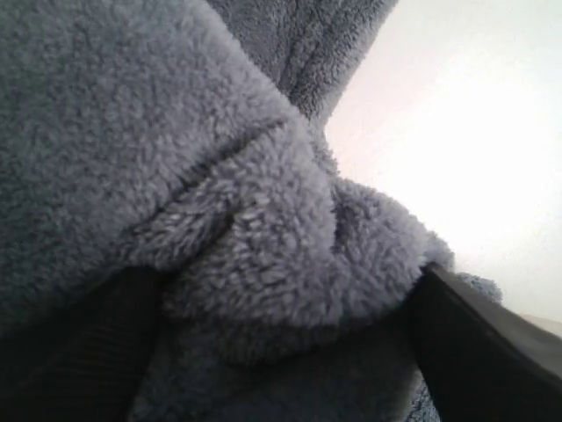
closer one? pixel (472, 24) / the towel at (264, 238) towel at (264, 238)
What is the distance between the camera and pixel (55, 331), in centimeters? 7.9
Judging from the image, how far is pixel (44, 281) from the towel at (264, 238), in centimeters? 4.9
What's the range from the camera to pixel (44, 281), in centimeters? 9.5
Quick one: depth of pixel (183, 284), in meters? 0.097
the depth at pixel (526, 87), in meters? 0.175
